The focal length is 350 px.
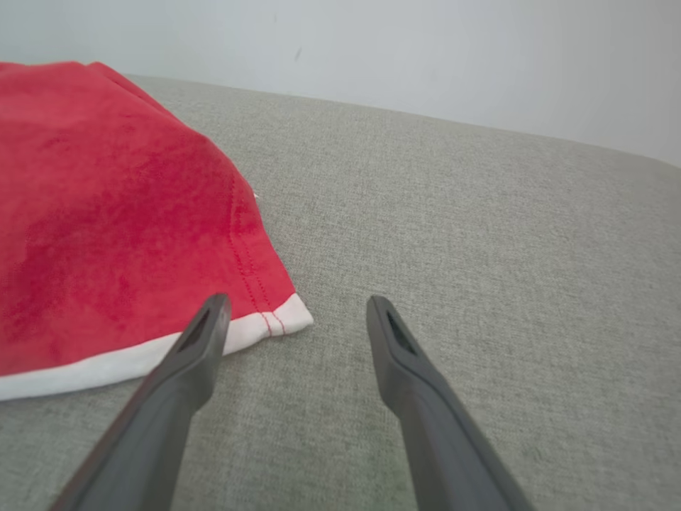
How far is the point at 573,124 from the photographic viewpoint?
50.5 centimetres

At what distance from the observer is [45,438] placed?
3.71 inches

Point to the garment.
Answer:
(27, 235)

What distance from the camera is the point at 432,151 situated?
263 mm

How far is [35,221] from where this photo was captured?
0.317ft

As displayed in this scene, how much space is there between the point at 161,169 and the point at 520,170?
9.40 inches

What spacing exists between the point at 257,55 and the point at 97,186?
459mm

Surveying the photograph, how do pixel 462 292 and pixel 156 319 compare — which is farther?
pixel 462 292

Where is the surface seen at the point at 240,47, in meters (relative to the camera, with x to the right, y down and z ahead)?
(-0.138, -0.287, 0.484)

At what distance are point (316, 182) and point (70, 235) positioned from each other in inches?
5.22

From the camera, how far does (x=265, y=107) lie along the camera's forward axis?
0.951ft

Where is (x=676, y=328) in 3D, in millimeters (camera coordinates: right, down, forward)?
(160, 35, 173)

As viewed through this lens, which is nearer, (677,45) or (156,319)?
(156,319)

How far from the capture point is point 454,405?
72 millimetres

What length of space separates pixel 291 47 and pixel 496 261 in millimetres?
434

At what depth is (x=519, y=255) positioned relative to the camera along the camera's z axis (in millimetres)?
190

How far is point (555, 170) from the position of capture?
0.272 metres

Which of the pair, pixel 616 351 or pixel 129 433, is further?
pixel 616 351
